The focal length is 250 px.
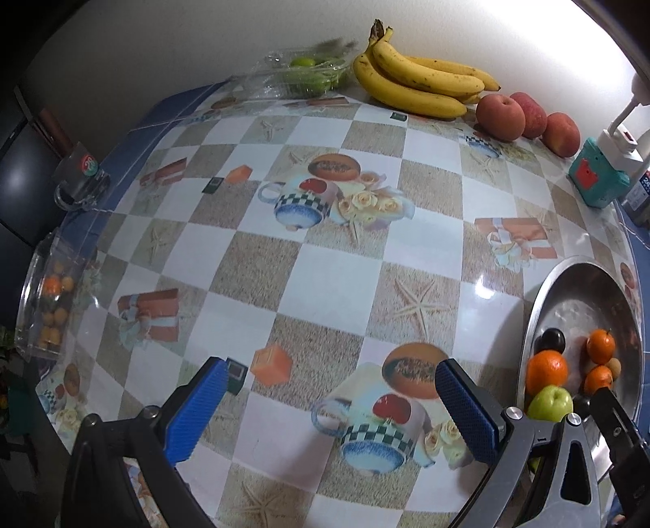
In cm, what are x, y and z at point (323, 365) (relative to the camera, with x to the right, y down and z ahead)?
(-0.4, 5.6, 17.0)

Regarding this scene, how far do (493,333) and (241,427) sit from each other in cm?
20.7

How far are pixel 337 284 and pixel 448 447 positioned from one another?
153 millimetres

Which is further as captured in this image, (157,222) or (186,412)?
(157,222)

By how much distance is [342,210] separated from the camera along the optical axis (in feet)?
0.703

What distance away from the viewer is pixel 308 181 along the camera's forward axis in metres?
0.231

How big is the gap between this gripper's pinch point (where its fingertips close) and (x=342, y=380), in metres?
0.047

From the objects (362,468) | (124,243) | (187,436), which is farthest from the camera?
(124,243)

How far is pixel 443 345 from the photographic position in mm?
167

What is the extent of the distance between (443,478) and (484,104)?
0.415 meters

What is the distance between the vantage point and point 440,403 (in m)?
0.152

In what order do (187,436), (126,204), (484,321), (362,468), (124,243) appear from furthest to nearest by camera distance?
(126,204) → (124,243) → (484,321) → (362,468) → (187,436)

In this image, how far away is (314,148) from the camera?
0.249 metres

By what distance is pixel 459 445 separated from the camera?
138 millimetres

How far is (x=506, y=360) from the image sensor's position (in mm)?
156

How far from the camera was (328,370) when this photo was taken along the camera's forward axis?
168 millimetres

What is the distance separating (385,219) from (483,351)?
0.450 ft

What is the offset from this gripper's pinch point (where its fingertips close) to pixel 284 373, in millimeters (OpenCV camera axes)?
(-32, 27, 39)

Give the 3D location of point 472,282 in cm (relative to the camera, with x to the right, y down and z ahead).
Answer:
(11.7, -0.3, 18.2)

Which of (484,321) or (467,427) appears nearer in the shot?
(467,427)

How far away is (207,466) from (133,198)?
0.350 meters

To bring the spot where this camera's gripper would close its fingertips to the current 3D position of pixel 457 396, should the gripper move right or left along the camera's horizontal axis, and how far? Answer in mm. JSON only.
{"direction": "right", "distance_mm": 52}

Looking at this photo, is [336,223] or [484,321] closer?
[484,321]

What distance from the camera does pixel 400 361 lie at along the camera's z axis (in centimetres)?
16.6

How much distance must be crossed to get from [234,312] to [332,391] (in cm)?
9.8

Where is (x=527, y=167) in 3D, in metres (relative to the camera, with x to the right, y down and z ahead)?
(0.261, -0.157, 0.224)

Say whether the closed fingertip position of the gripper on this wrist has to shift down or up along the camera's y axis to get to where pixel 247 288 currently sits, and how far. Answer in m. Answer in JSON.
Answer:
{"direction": "up", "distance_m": 0.033}
